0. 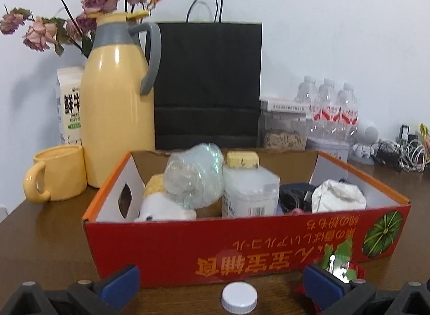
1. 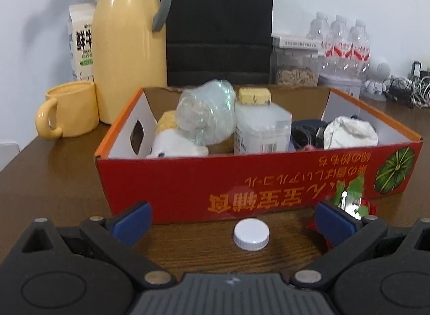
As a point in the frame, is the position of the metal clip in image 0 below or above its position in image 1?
below

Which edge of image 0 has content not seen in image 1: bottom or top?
top

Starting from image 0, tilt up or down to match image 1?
down

